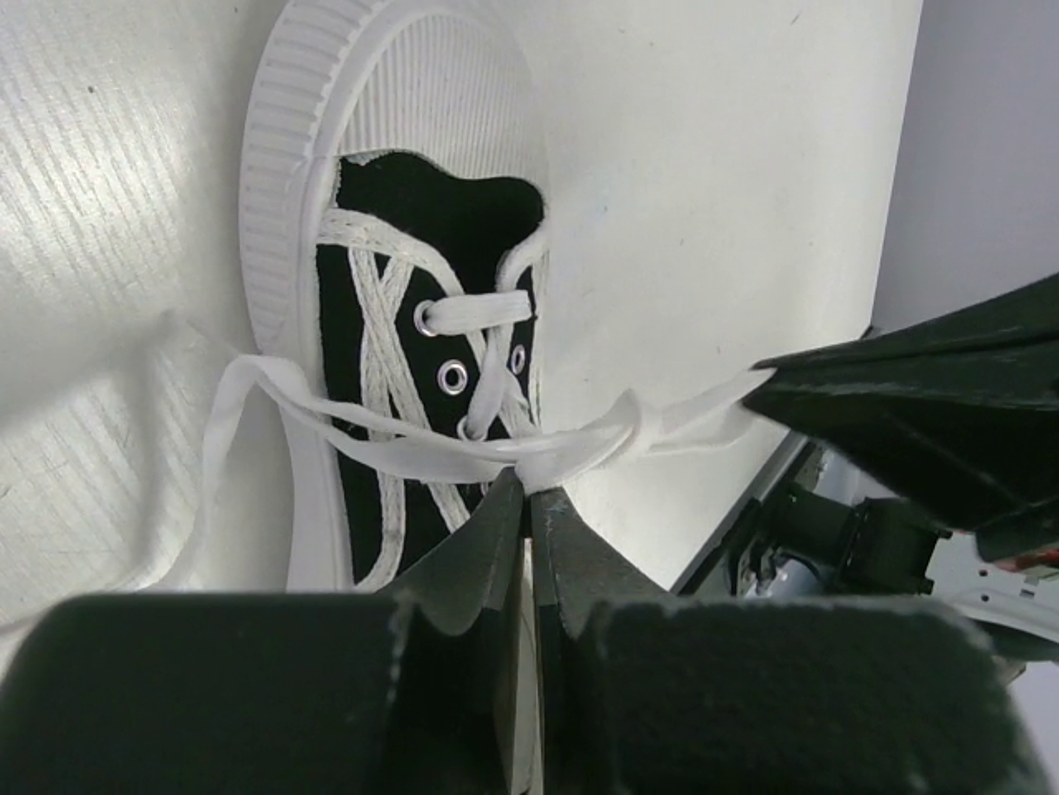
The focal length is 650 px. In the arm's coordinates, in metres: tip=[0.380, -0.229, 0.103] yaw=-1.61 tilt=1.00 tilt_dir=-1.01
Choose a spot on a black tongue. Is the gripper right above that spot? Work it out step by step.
Black tongue: pixel (472, 219)
Going straight down, the gripper lands at: (452, 453)
Error right in the picture: about 0.028 m
Error up in the picture: about 0.053 m
Picture right, in the arm's axes = (cos(yaw), sin(yaw)) = (cos(-1.61), sin(-1.61)) = (-0.039, -0.999)
Picture up, in the arm's axes = (-sin(yaw), cos(yaw)) = (0.999, -0.039)
Move = error right * picture right + error up * picture up = 0.028 * (-0.039, -0.999) + 0.053 * (0.999, -0.039) = (0.052, -0.030) m
Target = tip + move = (0.380, -0.229) + (0.052, -0.030) = (0.432, -0.259) m
Distance to move = sqrt(0.052^2 + (-0.030)^2) = 0.060 m
Lined up (within 0.02 m)? 0.060 >= 0.02, so no
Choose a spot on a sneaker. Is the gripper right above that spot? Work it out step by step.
Sneaker: pixel (391, 199)
Going straight down, the gripper lands at: (452, 453)
Error right in the picture: about 0.002 m
Error up in the picture: about 0.060 m
Picture right, in the arm's axes = (cos(yaw), sin(yaw)) = (cos(-1.61), sin(-1.61)) = (-0.039, -0.999)
Picture up, in the arm's axes = (-sin(yaw), cos(yaw)) = (0.999, -0.039)
Move = error right * picture right + error up * picture up = 0.002 * (-0.039, -0.999) + 0.060 * (0.999, -0.039) = (0.060, -0.004) m
Target = tip + move = (0.380, -0.229) + (0.060, -0.004) = (0.440, -0.233) m
Distance to move = sqrt(0.060^2 + (-0.004)^2) = 0.060 m
Lined up (within 0.02 m)? 0.060 >= 0.02, so no
